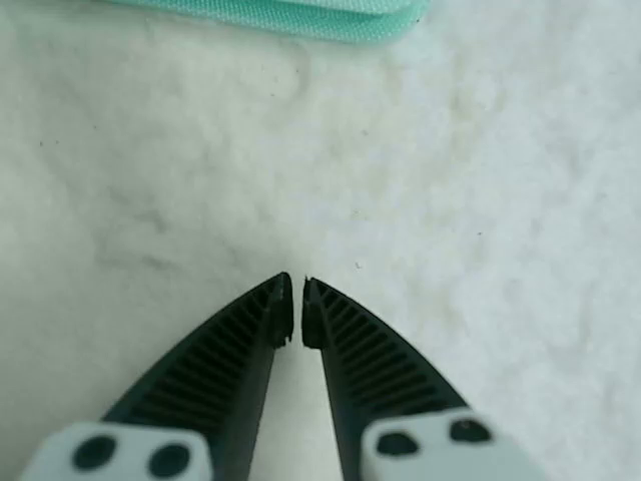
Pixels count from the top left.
depth of the spot at x=502, y=322 = 18 cm
the spot at x=409, y=300 range from camera = 17 cm
spatial distance the spot at x=86, y=461 to the spot at x=241, y=88 = 13 cm
the spot at x=86, y=461 depth (from camera) = 7 cm
the spot at x=396, y=241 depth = 16 cm
